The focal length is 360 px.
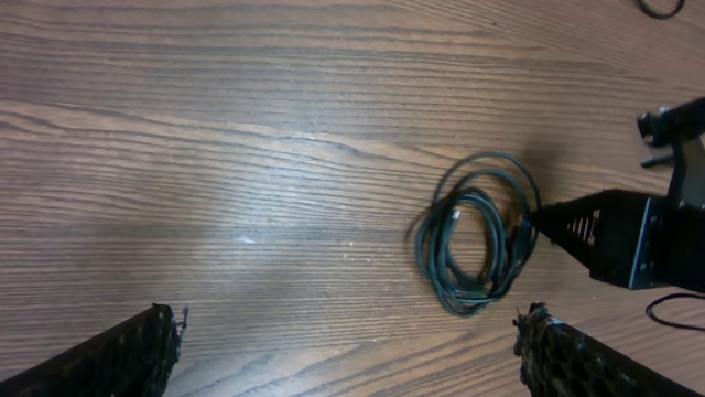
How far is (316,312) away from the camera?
270mm

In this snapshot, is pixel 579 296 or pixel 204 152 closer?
pixel 204 152

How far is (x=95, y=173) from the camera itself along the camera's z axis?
0.728 feet

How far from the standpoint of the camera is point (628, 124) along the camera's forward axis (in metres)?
0.412

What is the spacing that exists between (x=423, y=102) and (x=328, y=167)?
0.345 ft

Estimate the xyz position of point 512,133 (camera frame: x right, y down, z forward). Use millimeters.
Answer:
(155, -63, 347)

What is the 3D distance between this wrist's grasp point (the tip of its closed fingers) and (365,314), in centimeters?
19.8

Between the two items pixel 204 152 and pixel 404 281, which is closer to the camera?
pixel 204 152

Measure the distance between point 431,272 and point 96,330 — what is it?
241 mm

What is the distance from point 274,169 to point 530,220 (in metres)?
0.240

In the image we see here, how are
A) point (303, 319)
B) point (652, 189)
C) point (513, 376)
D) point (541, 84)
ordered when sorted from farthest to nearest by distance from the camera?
point (652, 189)
point (541, 84)
point (513, 376)
point (303, 319)

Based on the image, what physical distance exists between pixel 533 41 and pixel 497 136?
0.114m

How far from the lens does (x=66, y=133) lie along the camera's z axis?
21.8 cm

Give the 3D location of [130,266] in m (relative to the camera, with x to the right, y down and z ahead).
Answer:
(-0.143, 0.043, 0.227)

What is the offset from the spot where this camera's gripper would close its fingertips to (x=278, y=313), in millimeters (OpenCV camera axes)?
(-54, 49, 164)

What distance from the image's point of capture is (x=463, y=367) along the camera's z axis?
31.5cm

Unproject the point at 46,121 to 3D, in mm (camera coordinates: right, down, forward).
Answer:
(-186, -47, 214)

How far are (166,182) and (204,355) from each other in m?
0.119

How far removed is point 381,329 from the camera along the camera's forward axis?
28.9cm

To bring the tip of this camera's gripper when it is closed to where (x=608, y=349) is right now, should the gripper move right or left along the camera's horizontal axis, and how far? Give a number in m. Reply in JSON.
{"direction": "right", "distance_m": 0.052}

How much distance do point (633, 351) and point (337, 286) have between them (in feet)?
1.196

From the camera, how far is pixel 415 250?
11.90 inches

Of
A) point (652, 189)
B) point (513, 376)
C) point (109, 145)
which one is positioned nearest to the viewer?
point (109, 145)

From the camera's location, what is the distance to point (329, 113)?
0.919ft

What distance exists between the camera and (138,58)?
233mm

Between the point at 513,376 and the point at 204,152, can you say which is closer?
the point at 204,152

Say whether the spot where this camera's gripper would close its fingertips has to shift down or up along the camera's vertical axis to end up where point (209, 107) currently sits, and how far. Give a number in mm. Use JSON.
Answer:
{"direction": "up", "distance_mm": 97}
